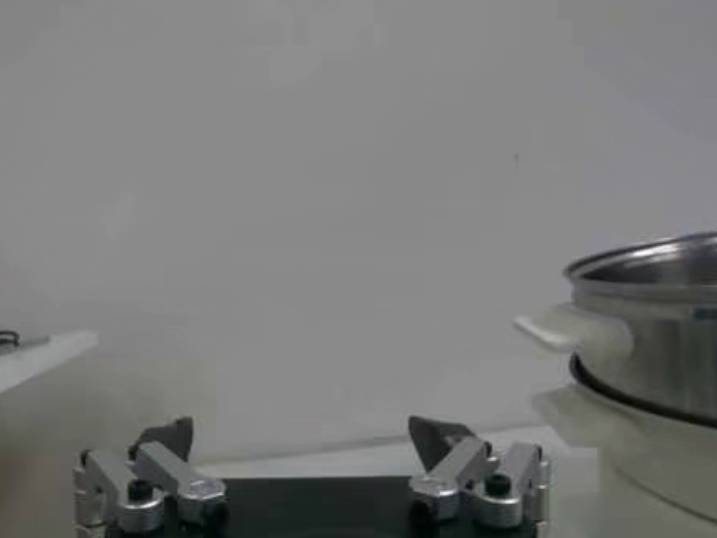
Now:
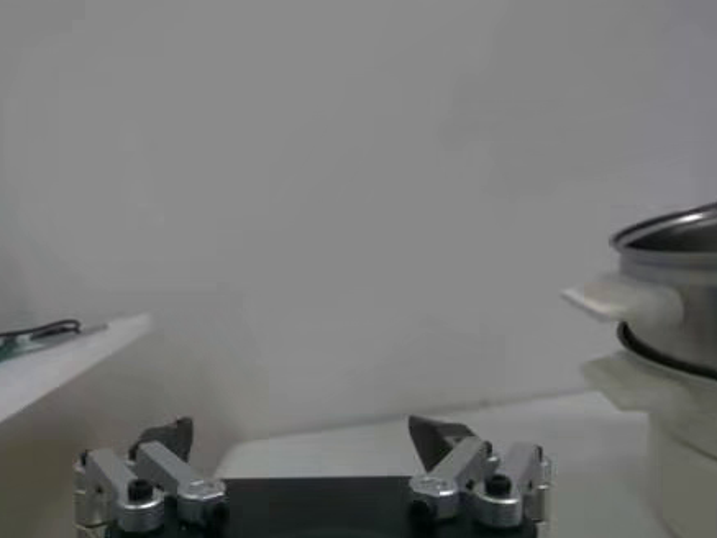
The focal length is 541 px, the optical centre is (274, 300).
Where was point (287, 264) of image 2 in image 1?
[244, 283]
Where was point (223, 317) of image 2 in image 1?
[176, 335]
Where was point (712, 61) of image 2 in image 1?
[664, 103]
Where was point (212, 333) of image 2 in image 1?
[163, 351]
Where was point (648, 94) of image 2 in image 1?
[604, 131]
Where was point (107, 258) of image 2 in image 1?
[57, 268]
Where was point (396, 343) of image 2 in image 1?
[351, 368]
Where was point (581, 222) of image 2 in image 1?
[538, 253]
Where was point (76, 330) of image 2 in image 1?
[14, 342]
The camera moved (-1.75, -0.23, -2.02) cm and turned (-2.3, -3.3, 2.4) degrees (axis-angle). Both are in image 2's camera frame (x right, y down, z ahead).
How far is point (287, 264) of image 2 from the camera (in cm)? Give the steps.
In image 1: (244, 283)
Lens distortion: small
Without the rotation = (244, 283) rotated by (2.3, 3.3, -2.4) degrees = (274, 262)
Disparity in x = 274 - 287 = -13 px
Pixels from centre = 274 - 274 = 0 px
Depth = (focal length · move right - pixels from centre · move ahead) / disparity = (541 · (-1.75) - 0 · (-2.02)) / (-13) = (-946.75 - 0) / (-13) = -946.75 / (-13) = 72.8 cm
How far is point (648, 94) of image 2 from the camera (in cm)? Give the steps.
In image 1: (604, 131)
Lens distortion: small
Without the rotation = (604, 131) rotated by (2.3, 3.3, -2.4) degrees = (645, 85)
Disparity in y = 85 - 94 = -9 px, too small to triangulate
Estimated depth ≈ 60.5 cm
